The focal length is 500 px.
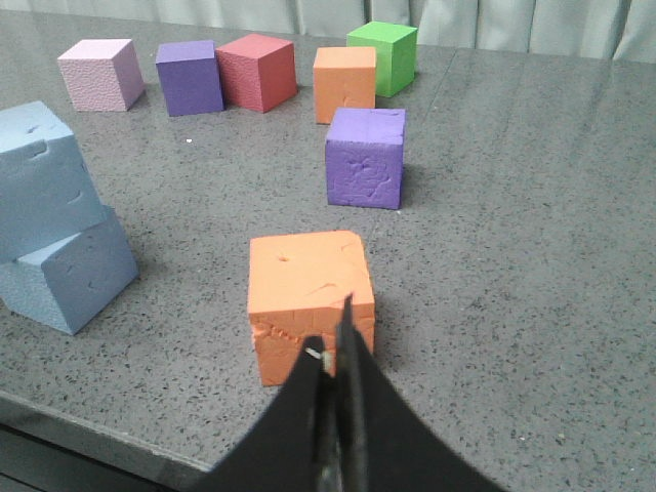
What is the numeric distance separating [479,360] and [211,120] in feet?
1.263

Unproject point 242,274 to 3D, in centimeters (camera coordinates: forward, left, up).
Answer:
(35.5, 5.8, -2.8)

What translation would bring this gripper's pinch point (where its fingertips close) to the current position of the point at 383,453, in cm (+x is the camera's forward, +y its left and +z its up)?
(-4.8, -0.5, 0.2)

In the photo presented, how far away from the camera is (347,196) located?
40.9 centimetres

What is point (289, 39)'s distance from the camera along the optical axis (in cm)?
75.6

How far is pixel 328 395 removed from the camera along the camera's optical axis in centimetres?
9.8

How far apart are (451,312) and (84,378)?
223 millimetres

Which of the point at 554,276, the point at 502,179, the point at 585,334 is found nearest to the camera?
the point at 585,334

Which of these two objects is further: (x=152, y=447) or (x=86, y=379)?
(x=86, y=379)

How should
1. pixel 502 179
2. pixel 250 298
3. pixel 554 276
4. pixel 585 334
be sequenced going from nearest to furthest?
1. pixel 250 298
2. pixel 585 334
3. pixel 554 276
4. pixel 502 179

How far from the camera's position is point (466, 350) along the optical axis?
29.8 cm

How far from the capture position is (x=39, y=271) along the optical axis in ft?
0.928

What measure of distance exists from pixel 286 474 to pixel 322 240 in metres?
0.225

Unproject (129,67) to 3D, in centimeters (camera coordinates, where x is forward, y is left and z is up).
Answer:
(57.8, 22.2, 19.0)

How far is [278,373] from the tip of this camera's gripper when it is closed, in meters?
0.168

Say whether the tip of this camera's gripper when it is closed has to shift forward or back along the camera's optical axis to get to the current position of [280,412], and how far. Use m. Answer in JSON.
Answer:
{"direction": "back", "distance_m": 0.035}

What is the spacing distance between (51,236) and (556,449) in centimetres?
29.1

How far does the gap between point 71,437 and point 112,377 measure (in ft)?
0.117

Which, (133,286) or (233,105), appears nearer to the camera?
(133,286)

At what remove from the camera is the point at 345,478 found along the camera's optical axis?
0.319 ft

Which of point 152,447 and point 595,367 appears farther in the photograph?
point 595,367

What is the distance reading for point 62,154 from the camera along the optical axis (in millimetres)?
275

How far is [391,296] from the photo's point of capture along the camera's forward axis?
0.334 m

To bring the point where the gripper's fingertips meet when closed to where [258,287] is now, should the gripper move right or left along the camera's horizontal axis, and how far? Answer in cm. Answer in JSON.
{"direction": "left", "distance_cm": 3.7}

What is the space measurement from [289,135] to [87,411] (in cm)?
32.3

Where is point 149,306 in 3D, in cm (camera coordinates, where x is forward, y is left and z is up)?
(33.4, 11.6, -4.8)

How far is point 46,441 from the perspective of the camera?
290 mm
